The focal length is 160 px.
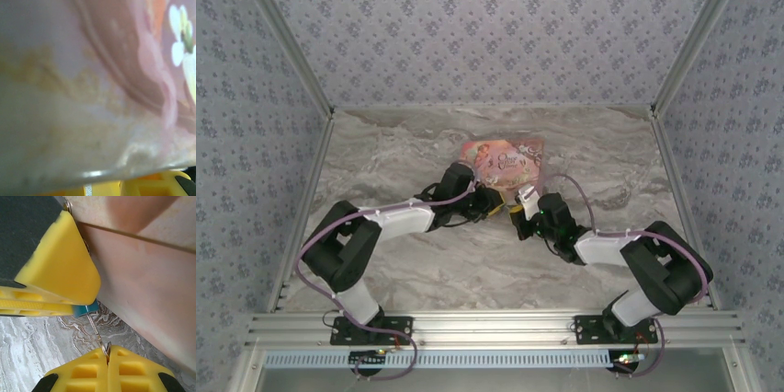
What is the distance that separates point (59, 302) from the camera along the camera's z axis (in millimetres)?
74

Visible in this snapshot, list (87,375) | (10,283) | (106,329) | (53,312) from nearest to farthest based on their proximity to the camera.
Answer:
(10,283) → (87,375) → (53,312) → (106,329)

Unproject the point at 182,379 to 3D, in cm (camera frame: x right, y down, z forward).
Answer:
(7.1, 7.2, 13.1)

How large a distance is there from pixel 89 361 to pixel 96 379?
0.01m

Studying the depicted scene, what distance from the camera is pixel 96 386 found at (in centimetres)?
5.6

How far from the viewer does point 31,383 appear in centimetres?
15.1

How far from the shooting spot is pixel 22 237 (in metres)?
0.06

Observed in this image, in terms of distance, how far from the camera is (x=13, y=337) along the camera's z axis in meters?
0.18

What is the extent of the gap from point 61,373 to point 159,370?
0.130 ft

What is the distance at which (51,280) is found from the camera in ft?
0.20

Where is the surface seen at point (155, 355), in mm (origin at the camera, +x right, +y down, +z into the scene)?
(53, 56, 145)

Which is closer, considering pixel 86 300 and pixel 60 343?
pixel 86 300

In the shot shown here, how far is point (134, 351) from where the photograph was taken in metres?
0.15

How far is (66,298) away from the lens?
6.8 centimetres

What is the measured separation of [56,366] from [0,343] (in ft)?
0.24

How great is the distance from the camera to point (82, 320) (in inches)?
7.00

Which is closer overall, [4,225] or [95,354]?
[4,225]

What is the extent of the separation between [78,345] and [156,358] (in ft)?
0.25

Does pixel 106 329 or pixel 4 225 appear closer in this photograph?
pixel 4 225

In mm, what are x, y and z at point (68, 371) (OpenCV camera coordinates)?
(-12, 32, 67)

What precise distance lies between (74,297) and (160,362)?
0.11m

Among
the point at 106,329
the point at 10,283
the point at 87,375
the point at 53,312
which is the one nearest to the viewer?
the point at 10,283

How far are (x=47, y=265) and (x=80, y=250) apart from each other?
0.066 ft
